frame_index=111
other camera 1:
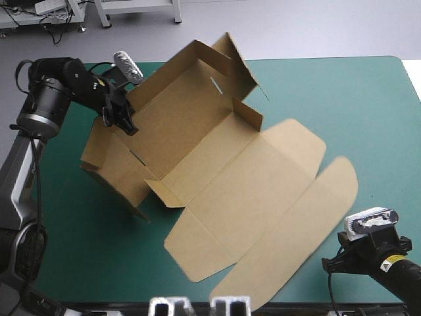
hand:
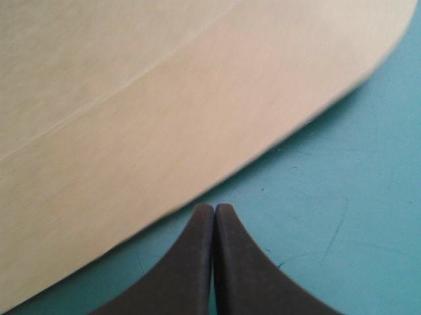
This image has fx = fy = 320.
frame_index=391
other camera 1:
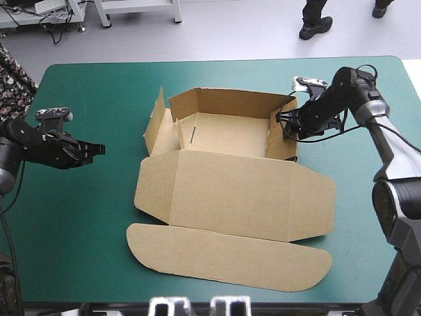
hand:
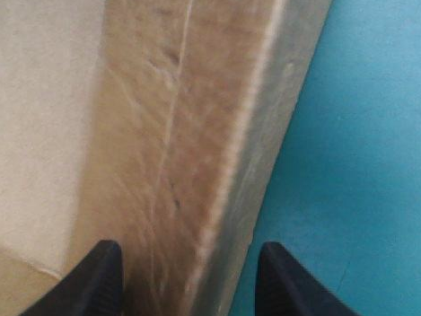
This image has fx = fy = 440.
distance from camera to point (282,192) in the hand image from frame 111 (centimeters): 21.9
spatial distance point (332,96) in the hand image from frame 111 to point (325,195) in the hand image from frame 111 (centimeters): 7.6
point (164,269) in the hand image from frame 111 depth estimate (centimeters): 7.6
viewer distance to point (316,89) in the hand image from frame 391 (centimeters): 18.2
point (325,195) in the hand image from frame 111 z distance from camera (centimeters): 21.8
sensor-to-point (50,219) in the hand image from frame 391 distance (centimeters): 21.3
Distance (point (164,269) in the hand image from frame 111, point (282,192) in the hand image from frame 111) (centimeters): 15.5
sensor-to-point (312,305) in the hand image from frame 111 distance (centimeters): 6.2
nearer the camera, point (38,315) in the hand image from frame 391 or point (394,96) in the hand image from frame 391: point (38,315) in the hand image from frame 391
